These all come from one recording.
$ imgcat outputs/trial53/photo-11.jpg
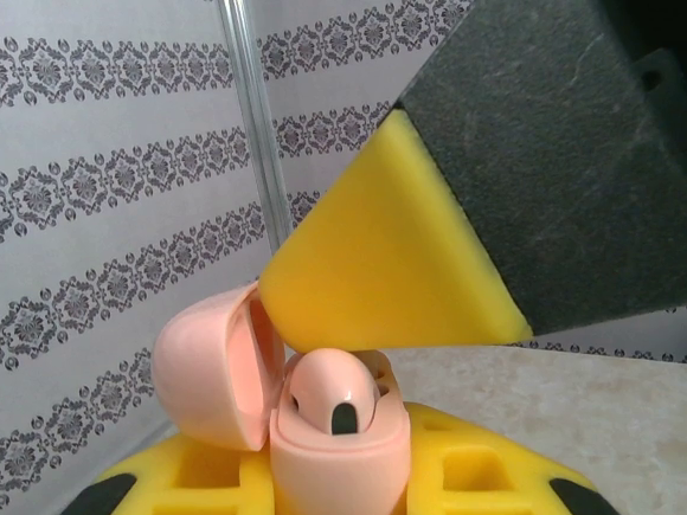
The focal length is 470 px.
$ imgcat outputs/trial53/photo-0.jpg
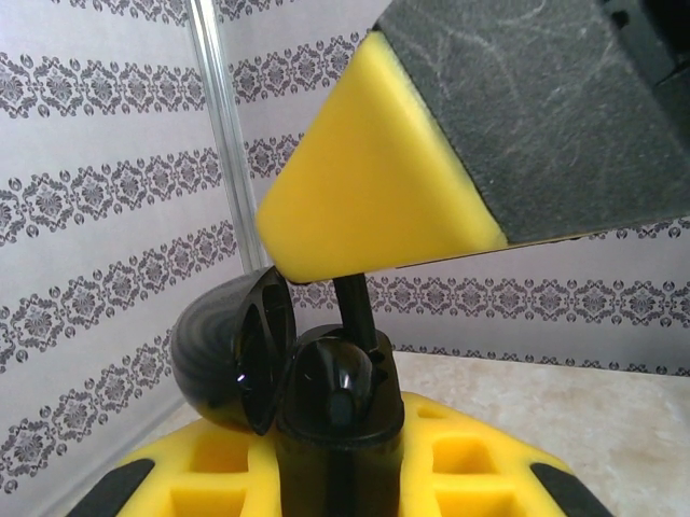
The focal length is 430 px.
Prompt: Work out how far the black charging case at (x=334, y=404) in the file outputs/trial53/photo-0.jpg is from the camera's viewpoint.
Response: 2.4 inches

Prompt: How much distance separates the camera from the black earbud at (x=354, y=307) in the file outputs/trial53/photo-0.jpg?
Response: 3.4 inches

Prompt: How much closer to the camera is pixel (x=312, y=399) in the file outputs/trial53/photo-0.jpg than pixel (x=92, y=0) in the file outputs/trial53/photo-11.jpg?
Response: 20.0 inches

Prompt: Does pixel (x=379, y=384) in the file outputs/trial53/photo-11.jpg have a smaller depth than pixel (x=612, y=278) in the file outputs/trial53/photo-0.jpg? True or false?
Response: true

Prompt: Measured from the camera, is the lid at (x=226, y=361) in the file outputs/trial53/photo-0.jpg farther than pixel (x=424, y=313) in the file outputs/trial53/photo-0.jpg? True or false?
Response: false

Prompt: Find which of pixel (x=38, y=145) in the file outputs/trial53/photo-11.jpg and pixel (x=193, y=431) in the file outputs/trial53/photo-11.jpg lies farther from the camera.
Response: pixel (x=38, y=145) in the file outputs/trial53/photo-11.jpg

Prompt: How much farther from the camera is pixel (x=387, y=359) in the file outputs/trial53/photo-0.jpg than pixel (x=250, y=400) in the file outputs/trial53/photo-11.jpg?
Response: 0.8 inches

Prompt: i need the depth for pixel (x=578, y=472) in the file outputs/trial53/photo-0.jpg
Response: 17.0 inches

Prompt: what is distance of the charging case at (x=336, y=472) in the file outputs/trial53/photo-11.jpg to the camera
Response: 2.3 inches

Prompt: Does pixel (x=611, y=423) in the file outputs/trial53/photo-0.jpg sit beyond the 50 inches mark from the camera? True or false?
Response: false

